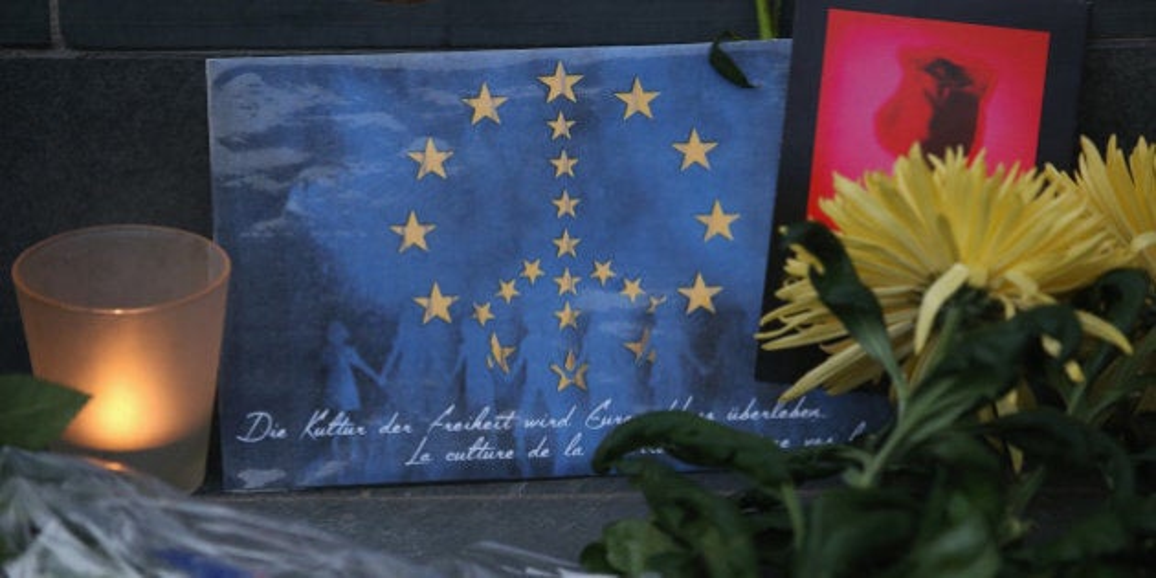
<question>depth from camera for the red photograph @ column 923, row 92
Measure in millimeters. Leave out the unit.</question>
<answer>980</answer>
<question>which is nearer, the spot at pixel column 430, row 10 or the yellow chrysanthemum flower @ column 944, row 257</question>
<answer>yellow chrysanthemum flower @ column 944, row 257</answer>
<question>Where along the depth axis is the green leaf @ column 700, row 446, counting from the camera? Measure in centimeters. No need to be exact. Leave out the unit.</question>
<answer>84</answer>
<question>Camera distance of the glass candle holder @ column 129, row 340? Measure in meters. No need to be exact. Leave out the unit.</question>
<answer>0.91</answer>
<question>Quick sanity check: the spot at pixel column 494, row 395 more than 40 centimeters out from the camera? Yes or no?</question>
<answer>Yes.</answer>
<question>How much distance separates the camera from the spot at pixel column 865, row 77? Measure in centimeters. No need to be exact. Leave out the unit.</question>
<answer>98</answer>
